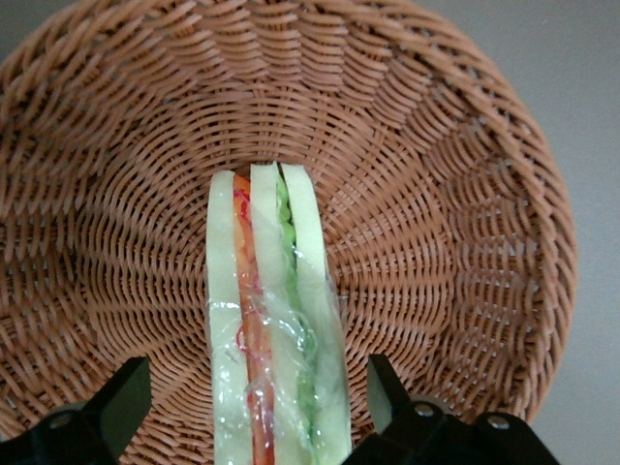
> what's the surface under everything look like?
It's a plain grey surface.
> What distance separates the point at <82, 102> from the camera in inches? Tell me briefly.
Around 6.7 in.
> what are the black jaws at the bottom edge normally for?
gripping and picking things up
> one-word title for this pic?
Lunch
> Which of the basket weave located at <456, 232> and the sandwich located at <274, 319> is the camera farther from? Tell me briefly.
The basket weave, by depth.
